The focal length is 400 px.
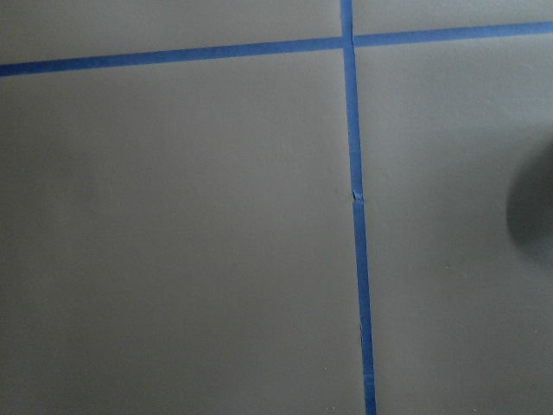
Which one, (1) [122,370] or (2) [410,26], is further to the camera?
(1) [122,370]

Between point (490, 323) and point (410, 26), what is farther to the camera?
point (490, 323)

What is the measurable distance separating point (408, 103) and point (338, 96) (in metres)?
0.062

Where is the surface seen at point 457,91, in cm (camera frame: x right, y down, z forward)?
(15.9, -10.4, 35.3)

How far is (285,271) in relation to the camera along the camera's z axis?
367 mm

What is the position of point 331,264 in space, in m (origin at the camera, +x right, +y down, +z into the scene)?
(0.050, 0.050, 0.367)

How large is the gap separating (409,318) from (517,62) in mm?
247

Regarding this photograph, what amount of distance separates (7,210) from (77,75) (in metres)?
0.137

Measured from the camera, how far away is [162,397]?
0.376 metres

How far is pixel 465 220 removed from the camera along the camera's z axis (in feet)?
1.194

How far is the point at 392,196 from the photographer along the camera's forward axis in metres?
0.362

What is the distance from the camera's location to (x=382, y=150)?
0.358 metres

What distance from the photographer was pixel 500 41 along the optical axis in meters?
0.349

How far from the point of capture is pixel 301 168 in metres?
0.359

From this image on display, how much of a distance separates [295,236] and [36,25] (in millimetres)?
292

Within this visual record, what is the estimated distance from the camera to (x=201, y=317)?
371 millimetres

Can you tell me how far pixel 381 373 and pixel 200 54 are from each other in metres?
0.334

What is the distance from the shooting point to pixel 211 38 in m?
0.349

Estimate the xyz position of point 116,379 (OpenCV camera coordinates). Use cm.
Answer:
(-15.0, 15.8, 37.4)

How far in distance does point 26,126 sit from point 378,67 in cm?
31.5
